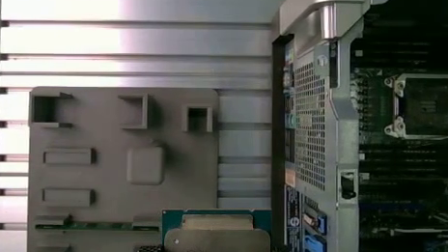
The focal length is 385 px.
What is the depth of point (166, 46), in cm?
45.6
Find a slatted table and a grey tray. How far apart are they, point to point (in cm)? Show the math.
Slatted table: at (128, 20), depth ≈ 45.6 cm
Grey tray: at (80, 195), depth ≈ 43.1 cm
Offset in the image plane ≈ 20.9 cm
Depth offset = 45.6 - 43.1 = 2.5 cm
Total distance = sqrt(offset in the image plane^2 + depth offset^2) = sqrt(20.9^2 + 2.5^2) = 21.0 cm
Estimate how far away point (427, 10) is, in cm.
36.7
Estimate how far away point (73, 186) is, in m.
0.442
